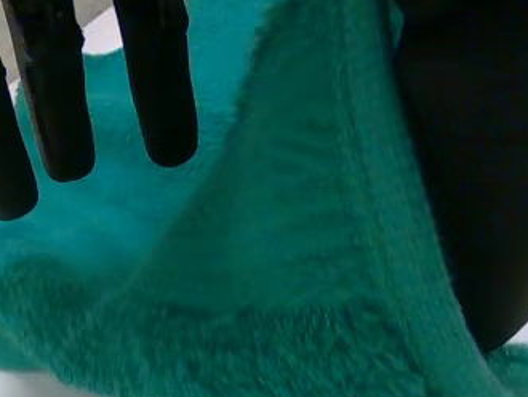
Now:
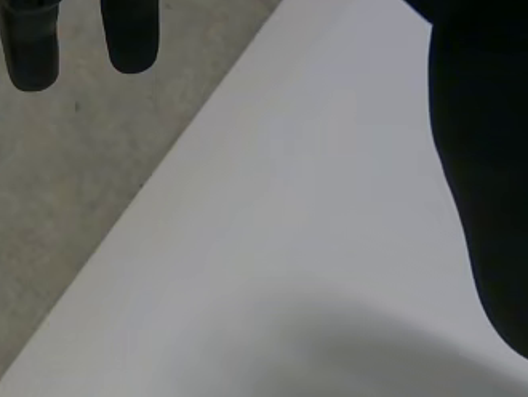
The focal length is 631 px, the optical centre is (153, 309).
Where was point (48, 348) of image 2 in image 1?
out of view
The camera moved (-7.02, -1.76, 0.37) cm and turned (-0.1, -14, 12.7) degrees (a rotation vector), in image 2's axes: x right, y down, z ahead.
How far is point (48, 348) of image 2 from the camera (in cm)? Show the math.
Match in image 1: out of view, so can't triangulate
Depth by eye ≈ 58.5 cm
